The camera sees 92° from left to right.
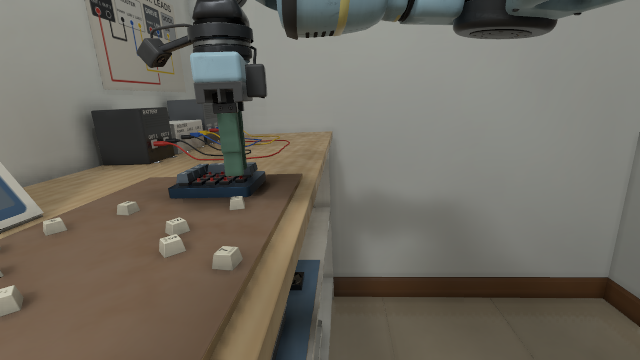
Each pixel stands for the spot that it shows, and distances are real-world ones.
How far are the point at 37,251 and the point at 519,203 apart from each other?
153.4cm

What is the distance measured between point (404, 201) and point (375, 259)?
312mm

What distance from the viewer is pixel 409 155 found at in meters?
1.311

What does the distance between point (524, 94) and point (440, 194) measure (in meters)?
0.507

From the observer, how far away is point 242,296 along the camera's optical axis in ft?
0.710

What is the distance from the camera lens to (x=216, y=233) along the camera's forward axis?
0.304 metres

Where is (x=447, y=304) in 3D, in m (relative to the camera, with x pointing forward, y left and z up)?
(1.408, -0.583, -0.569)

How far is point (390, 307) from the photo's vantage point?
4.612ft

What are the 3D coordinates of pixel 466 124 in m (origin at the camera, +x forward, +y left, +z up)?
(1.262, -0.600, 0.227)

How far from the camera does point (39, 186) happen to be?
56.4cm

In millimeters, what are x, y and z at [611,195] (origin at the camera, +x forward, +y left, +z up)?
(1292, -1223, -65)

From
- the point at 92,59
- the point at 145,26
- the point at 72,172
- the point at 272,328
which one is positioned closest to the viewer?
the point at 272,328

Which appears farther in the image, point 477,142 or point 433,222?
point 433,222

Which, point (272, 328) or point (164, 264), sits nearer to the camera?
point (272, 328)

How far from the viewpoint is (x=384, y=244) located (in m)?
1.425

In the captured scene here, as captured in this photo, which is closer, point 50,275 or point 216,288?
point 216,288

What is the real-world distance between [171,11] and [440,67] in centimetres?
102.2

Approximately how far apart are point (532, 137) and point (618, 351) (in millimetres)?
835

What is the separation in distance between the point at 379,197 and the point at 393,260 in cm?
31.8

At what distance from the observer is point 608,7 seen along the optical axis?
3.678 feet

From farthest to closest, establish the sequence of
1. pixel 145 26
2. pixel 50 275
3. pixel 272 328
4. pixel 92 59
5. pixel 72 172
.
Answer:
pixel 145 26 → pixel 92 59 → pixel 72 172 → pixel 50 275 → pixel 272 328

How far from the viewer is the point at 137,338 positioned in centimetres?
17.1

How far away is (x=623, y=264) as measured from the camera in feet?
4.285
